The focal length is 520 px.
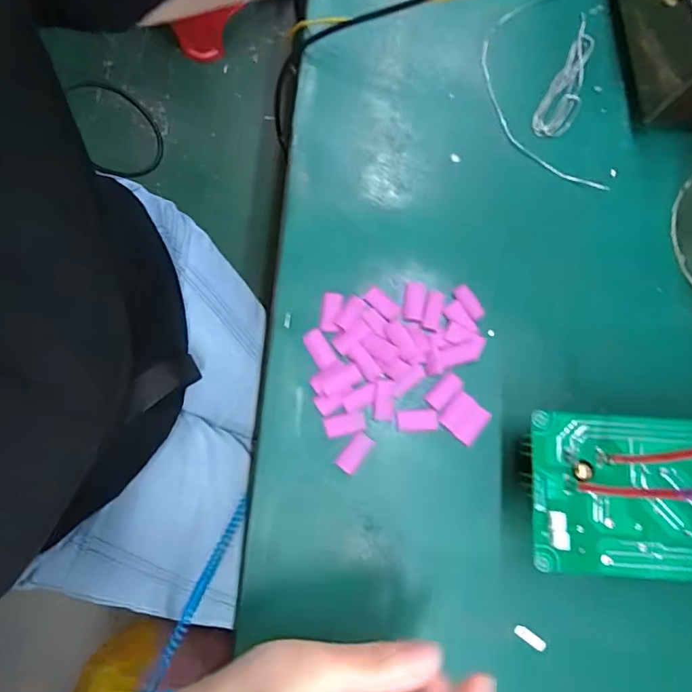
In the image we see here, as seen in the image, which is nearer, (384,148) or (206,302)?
(384,148)

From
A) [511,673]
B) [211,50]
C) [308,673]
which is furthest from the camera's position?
[211,50]

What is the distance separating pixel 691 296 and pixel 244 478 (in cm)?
38.6

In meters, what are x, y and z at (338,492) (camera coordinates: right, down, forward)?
(-0.005, 0.089, 0.328)

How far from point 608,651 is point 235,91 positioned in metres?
1.219

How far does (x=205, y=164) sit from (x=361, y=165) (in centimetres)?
92.9

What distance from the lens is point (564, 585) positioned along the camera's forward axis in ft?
1.069

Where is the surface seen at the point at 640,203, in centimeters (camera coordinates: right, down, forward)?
(20.3, -9.9, 36.2)

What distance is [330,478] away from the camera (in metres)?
0.328

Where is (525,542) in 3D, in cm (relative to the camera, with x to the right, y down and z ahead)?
(10.7, 11.7, 32.6)

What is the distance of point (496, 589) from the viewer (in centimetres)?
32.2

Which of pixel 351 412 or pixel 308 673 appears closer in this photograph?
pixel 308 673

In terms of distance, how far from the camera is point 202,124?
117.1 cm

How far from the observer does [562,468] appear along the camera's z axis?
0.930 ft

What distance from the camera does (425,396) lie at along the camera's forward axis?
1.095 feet

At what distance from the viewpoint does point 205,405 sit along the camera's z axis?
51.3cm

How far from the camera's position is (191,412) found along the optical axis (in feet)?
1.686

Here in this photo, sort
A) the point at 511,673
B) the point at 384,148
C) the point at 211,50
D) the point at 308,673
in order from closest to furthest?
1. the point at 308,673
2. the point at 511,673
3. the point at 384,148
4. the point at 211,50

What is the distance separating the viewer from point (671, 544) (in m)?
0.280

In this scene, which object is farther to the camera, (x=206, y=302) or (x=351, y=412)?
(x=206, y=302)

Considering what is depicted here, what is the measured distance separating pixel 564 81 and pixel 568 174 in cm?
7.1

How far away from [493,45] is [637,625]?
394mm

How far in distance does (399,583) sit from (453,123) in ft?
0.999
